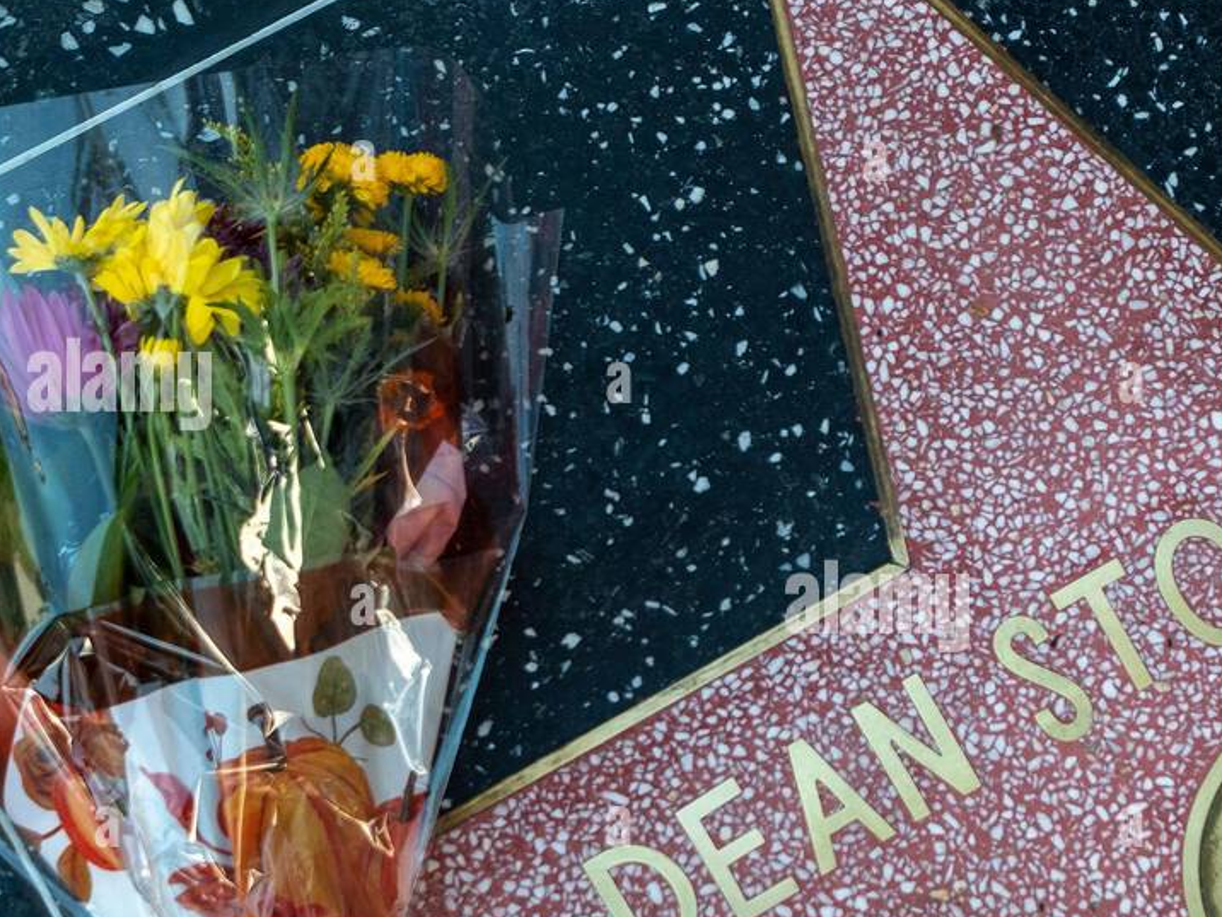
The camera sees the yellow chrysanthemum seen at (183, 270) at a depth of 90.7cm.
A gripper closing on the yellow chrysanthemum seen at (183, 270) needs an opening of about 5.4cm.
